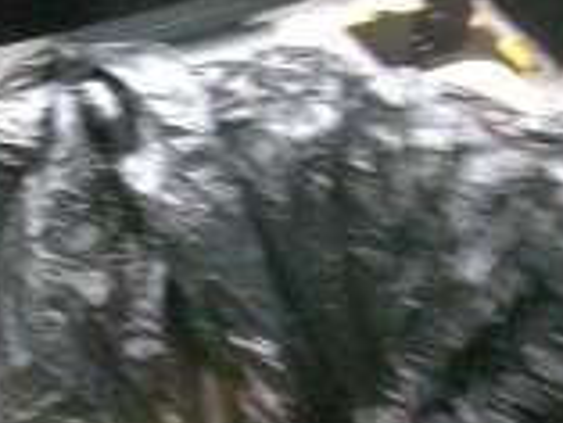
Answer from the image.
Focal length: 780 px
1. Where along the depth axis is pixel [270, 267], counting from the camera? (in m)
0.211 metres
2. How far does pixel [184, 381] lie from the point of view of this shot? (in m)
0.219 metres
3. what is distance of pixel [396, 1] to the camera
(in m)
1.803 metres
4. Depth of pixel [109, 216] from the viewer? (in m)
0.203 metres
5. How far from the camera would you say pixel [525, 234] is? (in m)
0.174 metres
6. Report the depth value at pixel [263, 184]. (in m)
0.204 metres
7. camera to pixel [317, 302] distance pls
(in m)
0.211 metres
